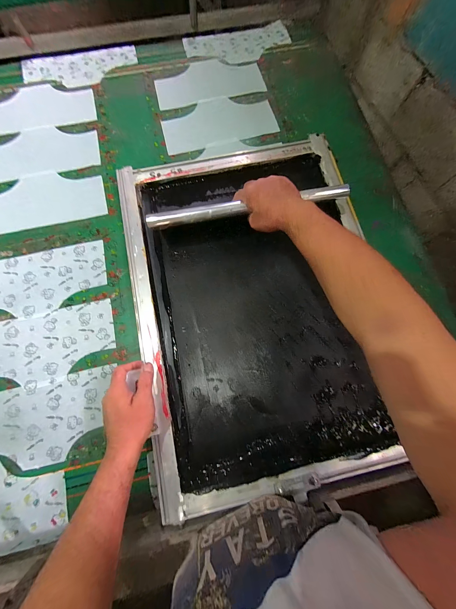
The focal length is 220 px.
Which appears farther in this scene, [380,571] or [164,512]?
[164,512]

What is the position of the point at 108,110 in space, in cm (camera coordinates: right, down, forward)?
(-33.7, -54.8, 61.7)

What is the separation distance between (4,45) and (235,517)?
1379 mm

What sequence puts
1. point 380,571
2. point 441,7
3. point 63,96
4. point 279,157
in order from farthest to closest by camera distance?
point 441,7 > point 63,96 > point 279,157 > point 380,571

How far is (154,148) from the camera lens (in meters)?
0.587

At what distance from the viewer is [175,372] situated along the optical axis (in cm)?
45.7

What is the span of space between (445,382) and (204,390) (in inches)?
14.49

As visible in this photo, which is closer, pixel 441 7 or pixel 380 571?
pixel 380 571

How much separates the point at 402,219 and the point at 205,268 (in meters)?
0.501

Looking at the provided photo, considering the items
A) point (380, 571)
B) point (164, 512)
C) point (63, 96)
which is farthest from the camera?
point (63, 96)

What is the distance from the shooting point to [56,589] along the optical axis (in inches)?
9.34

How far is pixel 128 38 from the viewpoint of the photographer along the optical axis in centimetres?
71.0

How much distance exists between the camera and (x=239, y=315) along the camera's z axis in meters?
0.489

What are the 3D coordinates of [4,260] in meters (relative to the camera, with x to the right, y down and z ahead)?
(-0.518, -0.102, 0.507)

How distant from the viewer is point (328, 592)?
0.587 ft

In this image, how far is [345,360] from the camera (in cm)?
46.7

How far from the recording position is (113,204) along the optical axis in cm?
55.0

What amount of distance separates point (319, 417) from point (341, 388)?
76mm

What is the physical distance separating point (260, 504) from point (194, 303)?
37.6 centimetres

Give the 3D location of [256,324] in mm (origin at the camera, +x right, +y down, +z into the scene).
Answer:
(63, 43, 483)

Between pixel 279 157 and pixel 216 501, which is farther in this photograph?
pixel 279 157

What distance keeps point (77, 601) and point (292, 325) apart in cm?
48.0

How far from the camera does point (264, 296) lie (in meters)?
0.500
